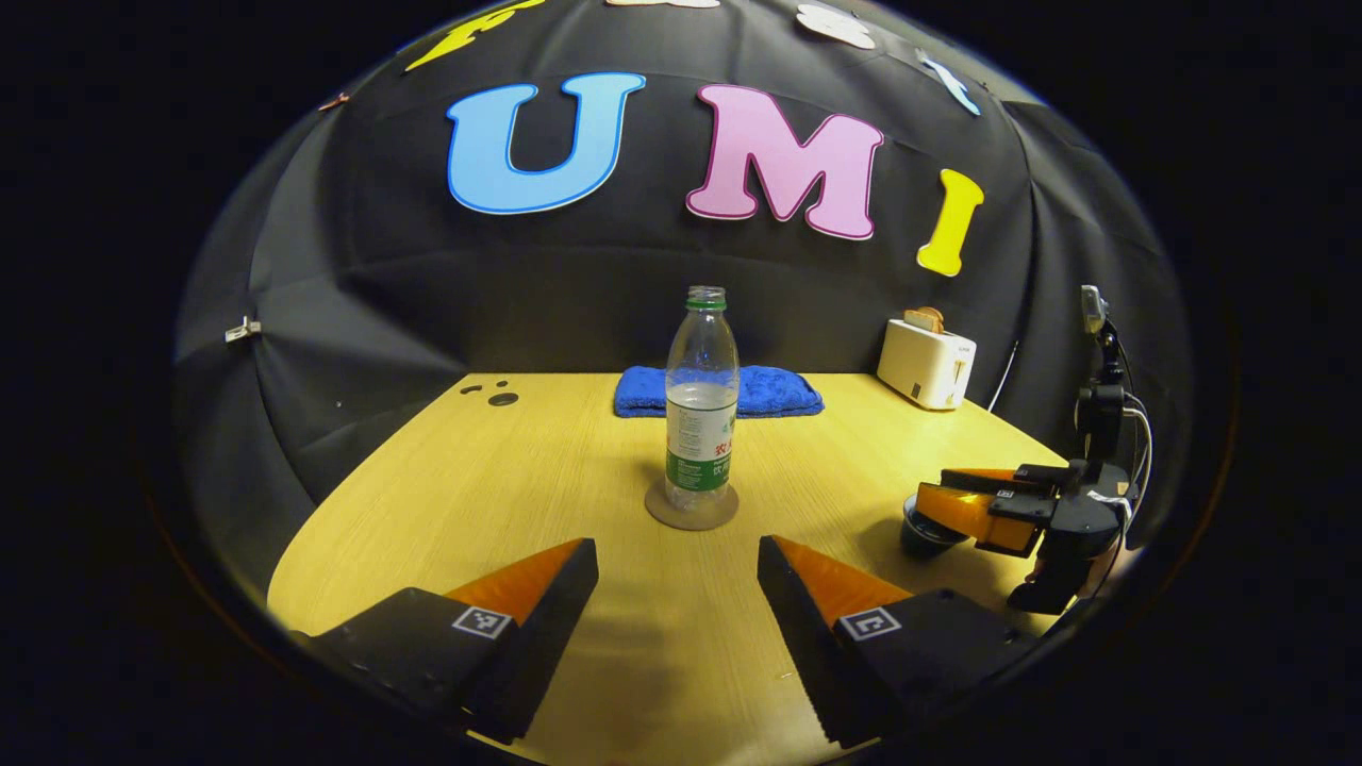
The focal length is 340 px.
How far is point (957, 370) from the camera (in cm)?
52.0
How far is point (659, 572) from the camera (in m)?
0.242
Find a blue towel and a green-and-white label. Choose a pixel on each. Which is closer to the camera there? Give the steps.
Blue towel: at (778, 395), depth ~ 54.3 cm
Green-and-white label: at (697, 427), depth ~ 26.4 cm
Depths: 26.4 < 54.3
Answer: green-and-white label
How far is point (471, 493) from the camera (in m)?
0.303
